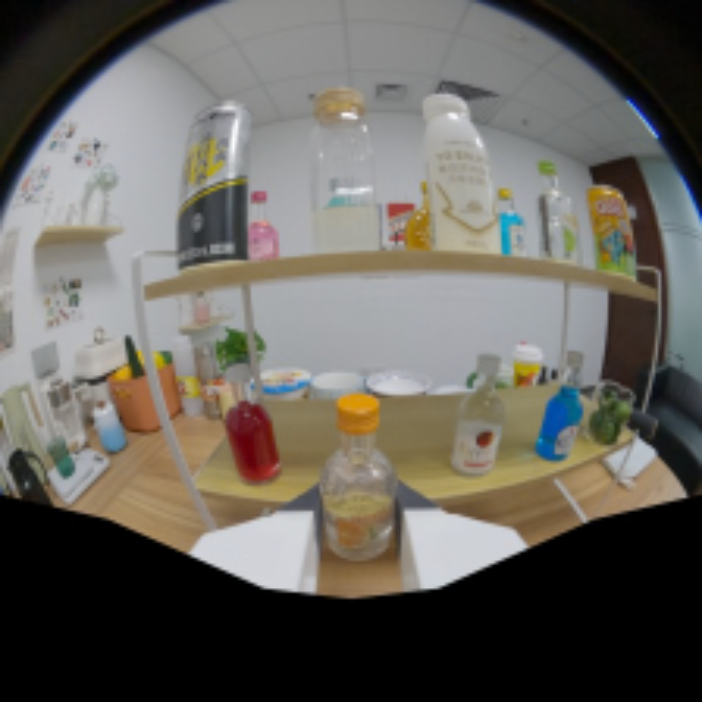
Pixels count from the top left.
### Depth of the spot at pixel (502, 183) from the viewer?
A) 7.92 meters B) 1.67 meters C) 3.64 meters
B)

### Depth of the spot at pixel (396, 352) from the viewer?
A) 7.51 meters B) 3.94 meters C) 2.06 meters
C)

### Depth of the spot at pixel (562, 220) from the viewer?
A) 0.07 meters B) 0.14 meters
B)

### Depth of the spot at pixel (242, 324) from the viewer?
A) 0.65 meters B) 1.13 meters C) 1.99 meters
C)

### Depth of the spot at pixel (242, 540) from the viewer?
A) 0.04 meters B) 0.07 meters
B)

### Depth of the spot at pixel (399, 136) from the viewer?
A) 1.62 meters B) 0.38 meters C) 1.00 meters D) 0.62 meters
A)

### How far from the camera would you say the spot at pixel (170, 327) is?
A) 1.94 meters B) 1.13 meters
B)

### What is the direct line distance between the spot at pixel (242, 540) and the spot at pixel (502, 183)?
A) 1.34 meters B) 2.53 meters
B)

